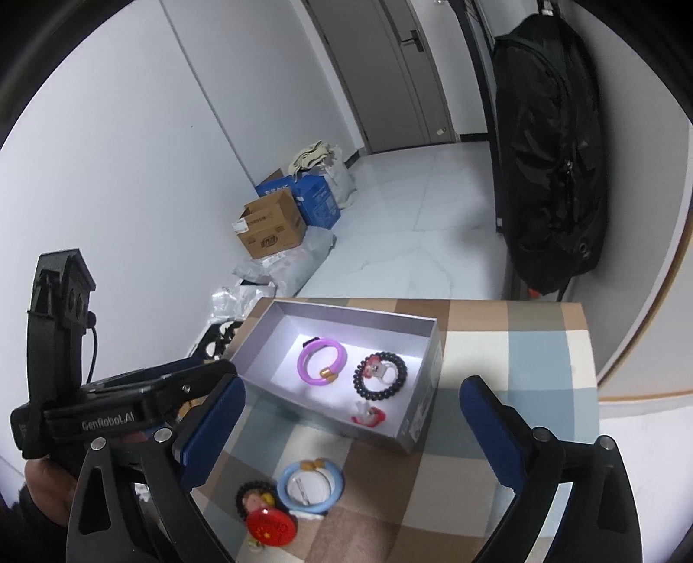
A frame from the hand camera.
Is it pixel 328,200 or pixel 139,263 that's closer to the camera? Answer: pixel 139,263
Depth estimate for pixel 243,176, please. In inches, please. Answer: 45.9
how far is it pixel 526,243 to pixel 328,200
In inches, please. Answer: 46.2
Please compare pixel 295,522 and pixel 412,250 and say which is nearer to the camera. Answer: pixel 295,522
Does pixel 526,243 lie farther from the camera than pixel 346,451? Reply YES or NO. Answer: YES.
